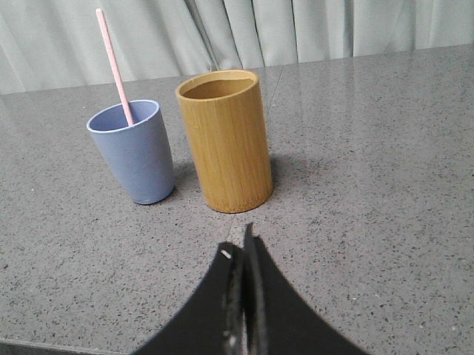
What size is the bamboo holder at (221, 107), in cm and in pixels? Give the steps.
Real span: about 14.9 cm
Opposite edges: (213, 72), (250, 208)
Span in the image = sqrt((250 - 213)^2 + (208 - 72)^2) = 141 px
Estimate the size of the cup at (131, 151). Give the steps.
Real span: about 12.0 cm
Opposite edges: (119, 104), (146, 204)
Span in the image = sqrt((146 - 119)^2 + (204 - 104)^2) = 104 px
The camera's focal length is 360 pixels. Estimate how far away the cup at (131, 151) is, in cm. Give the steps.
Distance from the camera = focal length * real span / span in the image = 360 * 12.0 / 104 = 41.5 cm
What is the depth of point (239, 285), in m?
0.090
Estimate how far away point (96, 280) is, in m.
0.342
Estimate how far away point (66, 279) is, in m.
0.351
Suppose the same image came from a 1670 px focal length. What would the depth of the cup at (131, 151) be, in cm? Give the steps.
Distance from the camera = focal length * real span / span in the image = 1670 * 12.0 / 104 = 192.7 cm
